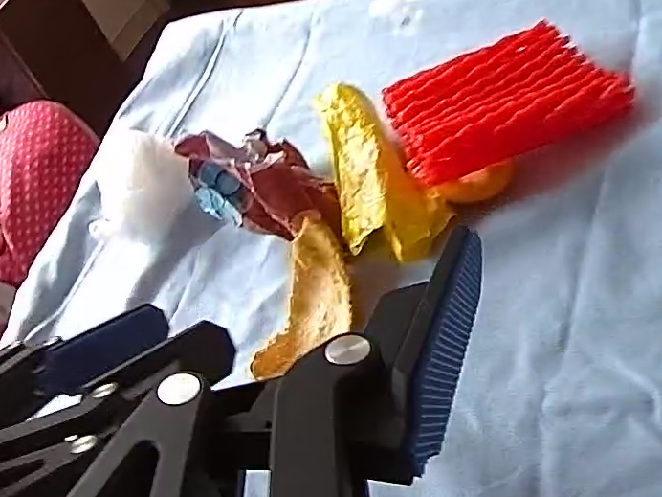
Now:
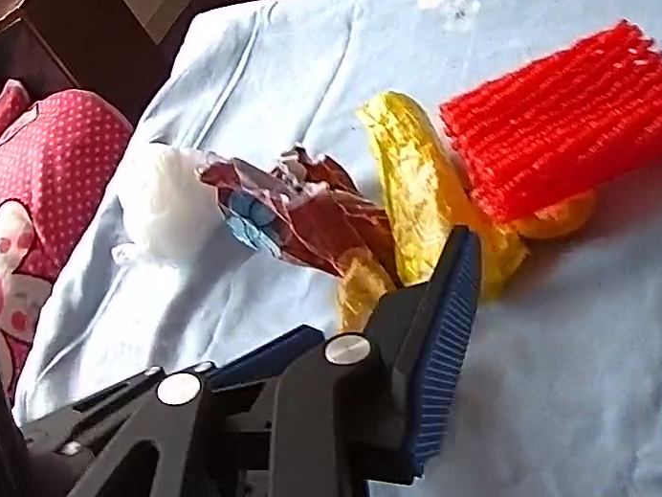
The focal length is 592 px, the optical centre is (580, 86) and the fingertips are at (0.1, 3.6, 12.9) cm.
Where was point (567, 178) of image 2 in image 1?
[487, 148]
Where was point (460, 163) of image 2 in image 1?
[399, 141]
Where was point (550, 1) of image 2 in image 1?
[485, 8]
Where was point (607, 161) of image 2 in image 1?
[522, 134]
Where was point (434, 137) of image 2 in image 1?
[378, 119]
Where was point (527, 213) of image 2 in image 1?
[452, 178]
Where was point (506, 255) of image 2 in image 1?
[435, 216]
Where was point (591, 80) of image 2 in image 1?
[512, 69]
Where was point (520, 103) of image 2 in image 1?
[450, 87]
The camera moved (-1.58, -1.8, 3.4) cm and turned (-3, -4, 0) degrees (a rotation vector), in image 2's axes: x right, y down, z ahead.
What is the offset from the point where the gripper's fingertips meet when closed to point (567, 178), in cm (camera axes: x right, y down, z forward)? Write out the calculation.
Match in image 1: (487, 148)
Lens distortion: small
With the camera's turn undone = (487, 148) rotated by (3, 4, 0) degrees = (529, 116)
Parallax in y = 116 − 178 = -62 px
Pixels from centre = 116 − 86 = 30 px
Depth = (focal length × move down − pixels from centre × move ahead) / parallax = (592 × (-1.8) − 30 × 3.4) / (-62) = (-1065.6 − 102) / (-62) = -1167.6 / (-62) = 18.8 cm
Right of the camera = (x − centre x) × depth / focal length = (567 − 580) × 18.8 / 592 = -0.4 cm
Down from the camera = (y − centre y) × depth / focal length = (178 − 86) × 18.8 / 592 = 2.9 cm
Offset = (right, down, depth) − fingertips = (-0.4, 2.9, 18.8) − (0.1, 3.6, 12.9) = (-0.5, -0.7, 5.9) cm
If I closed now, would that point be between the fingertips? no
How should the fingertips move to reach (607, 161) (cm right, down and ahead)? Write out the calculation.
Match in image 1: (522, 134)
Lens distortion: small
With the camera's turn undone = (522, 134) rotated by (3, 4, 0) degrees = (564, 103)
Parallax in y = 103 − 161 = -58 px
Pixels from centre = 103 − 86 = 17 px
Depth = (focal length × move down − pixels from centre × move ahead) / parallax = (592 × (-1.8) − 17 × 3.4) / (-58) = (-1065.6 − 57.8) / (-58) = -1123.4 / (-58) = 19.4 cm
Right of the camera = (x − centre x) × depth / focal length = (607 − 580) × 19.4 / 592 = 0.9 cm
Down from the camera = (y − centre y) × depth / focal length = (161 − 86) × 19.4 / 592 = 2.5 cm
Offset = (right, down, depth) − fingertips = (0.9, 2.5, 19.4) − (0.1, 3.6, 12.9) = (0.8, -1.1, 6.5) cm
If I closed now, would that point be between the fingertips? no
